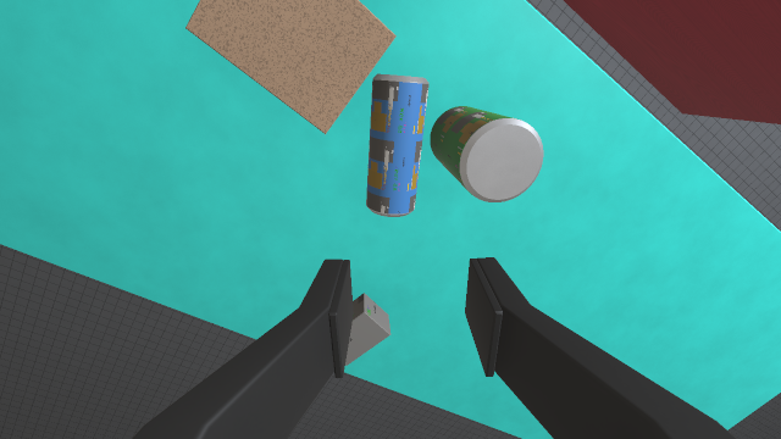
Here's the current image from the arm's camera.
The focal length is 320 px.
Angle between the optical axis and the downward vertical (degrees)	24 degrees
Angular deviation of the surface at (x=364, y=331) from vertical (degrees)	90 degrees
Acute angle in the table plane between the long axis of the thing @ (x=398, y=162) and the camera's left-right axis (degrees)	86 degrees
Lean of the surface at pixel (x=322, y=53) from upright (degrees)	90 degrees
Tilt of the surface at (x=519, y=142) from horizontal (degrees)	0 degrees
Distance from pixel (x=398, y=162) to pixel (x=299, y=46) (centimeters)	13 cm
